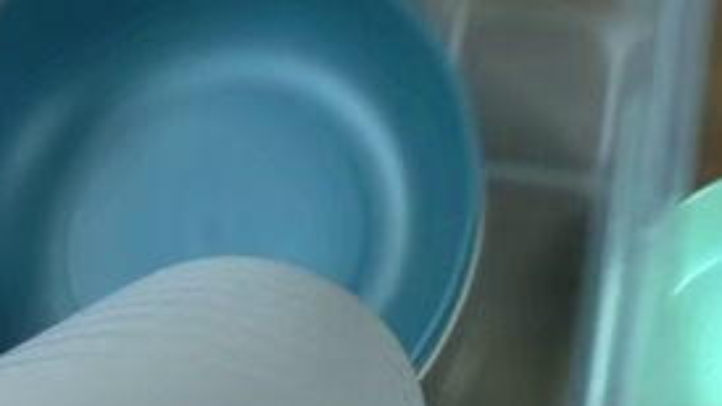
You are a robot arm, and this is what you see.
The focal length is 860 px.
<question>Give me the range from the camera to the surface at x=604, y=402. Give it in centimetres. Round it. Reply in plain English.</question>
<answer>20 centimeters, roughly.</answer>
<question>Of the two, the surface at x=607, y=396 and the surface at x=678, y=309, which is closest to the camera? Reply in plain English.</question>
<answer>The surface at x=607, y=396 is closer.</answer>
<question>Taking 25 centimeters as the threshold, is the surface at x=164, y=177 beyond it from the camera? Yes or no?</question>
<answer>yes</answer>
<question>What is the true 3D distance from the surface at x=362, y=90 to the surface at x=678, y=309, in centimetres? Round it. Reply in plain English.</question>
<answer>Roughly 14 centimeters.</answer>
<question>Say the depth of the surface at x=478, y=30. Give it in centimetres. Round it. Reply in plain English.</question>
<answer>37 centimeters from the camera.</answer>
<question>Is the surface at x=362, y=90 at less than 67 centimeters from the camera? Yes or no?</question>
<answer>yes</answer>
